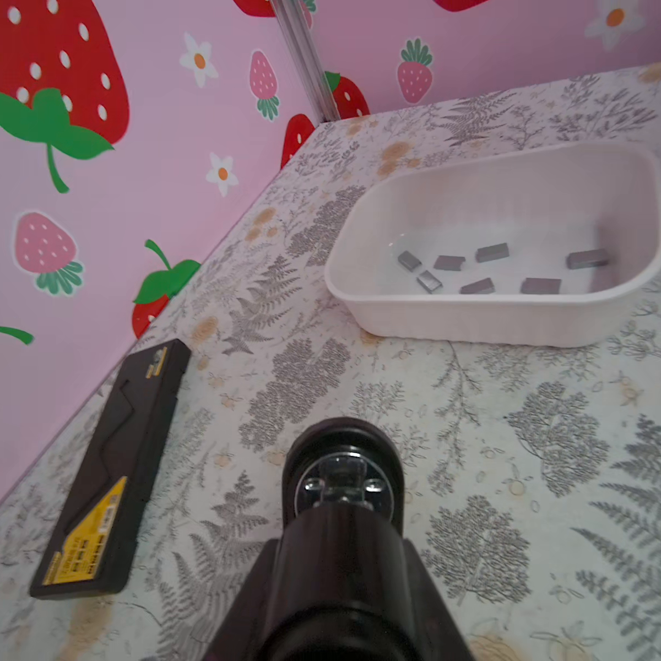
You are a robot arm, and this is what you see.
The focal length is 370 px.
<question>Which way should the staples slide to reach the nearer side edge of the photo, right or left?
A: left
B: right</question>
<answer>B</answer>
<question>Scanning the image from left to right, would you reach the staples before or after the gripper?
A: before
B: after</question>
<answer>B</answer>
